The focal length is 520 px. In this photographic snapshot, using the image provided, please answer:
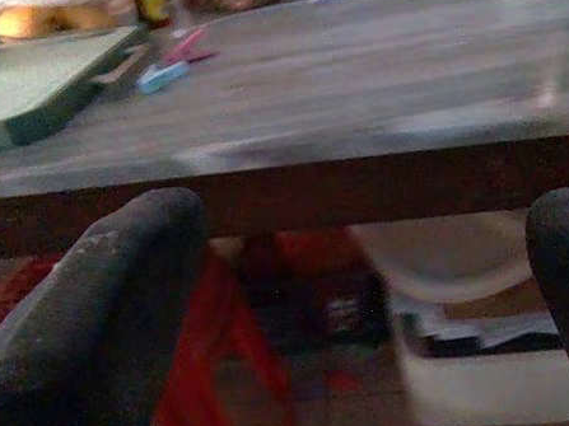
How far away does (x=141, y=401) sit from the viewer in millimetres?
75

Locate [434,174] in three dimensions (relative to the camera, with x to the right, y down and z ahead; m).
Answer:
(0.096, -0.024, 0.323)

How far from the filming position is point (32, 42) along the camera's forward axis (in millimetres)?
587

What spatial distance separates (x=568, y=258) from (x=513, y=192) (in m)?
0.263

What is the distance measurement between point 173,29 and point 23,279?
13.71 inches

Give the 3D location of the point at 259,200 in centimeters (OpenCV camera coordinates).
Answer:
(-1.6, -0.9, 34.5)

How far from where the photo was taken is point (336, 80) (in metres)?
0.392

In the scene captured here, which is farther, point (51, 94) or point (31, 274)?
point (31, 274)

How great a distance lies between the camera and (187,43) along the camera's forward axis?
534mm

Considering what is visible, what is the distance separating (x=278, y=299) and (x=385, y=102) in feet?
2.155

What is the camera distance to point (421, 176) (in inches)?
12.77

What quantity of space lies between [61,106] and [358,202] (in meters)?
0.235

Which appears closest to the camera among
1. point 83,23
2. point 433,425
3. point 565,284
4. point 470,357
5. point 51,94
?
point 565,284

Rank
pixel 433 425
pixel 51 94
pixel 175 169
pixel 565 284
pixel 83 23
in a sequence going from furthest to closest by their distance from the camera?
pixel 433 425 → pixel 83 23 → pixel 51 94 → pixel 175 169 → pixel 565 284

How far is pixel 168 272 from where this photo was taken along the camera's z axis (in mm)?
84

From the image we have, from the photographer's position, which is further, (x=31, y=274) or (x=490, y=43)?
(x=31, y=274)

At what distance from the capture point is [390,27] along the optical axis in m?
0.486

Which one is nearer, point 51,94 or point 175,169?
point 175,169

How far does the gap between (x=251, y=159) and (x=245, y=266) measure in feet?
2.067

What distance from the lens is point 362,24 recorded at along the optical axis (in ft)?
1.675

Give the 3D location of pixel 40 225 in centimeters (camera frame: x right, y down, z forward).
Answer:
(-16.5, 0.8, 37.1)

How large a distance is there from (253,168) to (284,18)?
1.064 ft

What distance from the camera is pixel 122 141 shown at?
364 millimetres
